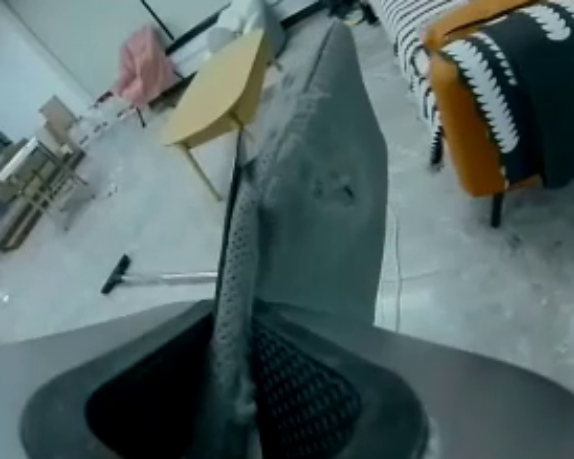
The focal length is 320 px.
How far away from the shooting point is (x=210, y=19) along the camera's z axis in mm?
2768

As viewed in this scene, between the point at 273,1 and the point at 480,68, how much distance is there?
2.776 m

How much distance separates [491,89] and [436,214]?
0.538 m

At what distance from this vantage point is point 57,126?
3654 mm

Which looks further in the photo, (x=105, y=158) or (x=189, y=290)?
(x=105, y=158)

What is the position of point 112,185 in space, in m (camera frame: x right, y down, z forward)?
(-1.579, -0.349, 2.574)

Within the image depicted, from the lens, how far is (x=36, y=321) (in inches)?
72.58

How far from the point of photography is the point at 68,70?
10.893 feet

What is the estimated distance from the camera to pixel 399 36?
38.86 inches

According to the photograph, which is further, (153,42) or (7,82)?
(7,82)

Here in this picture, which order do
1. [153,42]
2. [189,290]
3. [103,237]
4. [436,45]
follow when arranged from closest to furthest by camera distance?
1. [436,45]
2. [189,290]
3. [103,237]
4. [153,42]

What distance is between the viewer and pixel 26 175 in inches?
91.18

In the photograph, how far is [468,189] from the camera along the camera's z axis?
2.559 feet

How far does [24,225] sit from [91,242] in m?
2.095

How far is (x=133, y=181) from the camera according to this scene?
238.7cm

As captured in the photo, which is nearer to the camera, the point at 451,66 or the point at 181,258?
the point at 451,66

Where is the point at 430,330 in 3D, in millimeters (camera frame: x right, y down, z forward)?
(375, 270, 833)

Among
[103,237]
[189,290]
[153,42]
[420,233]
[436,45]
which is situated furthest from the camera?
[153,42]

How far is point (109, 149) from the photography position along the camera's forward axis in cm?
335.4

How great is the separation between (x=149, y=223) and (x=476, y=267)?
170.0 centimetres

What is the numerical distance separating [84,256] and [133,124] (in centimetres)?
208.6

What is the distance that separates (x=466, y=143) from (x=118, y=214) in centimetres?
224.1

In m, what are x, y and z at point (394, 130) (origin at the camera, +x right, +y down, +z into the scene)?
(0.460, -0.391, 1.269)
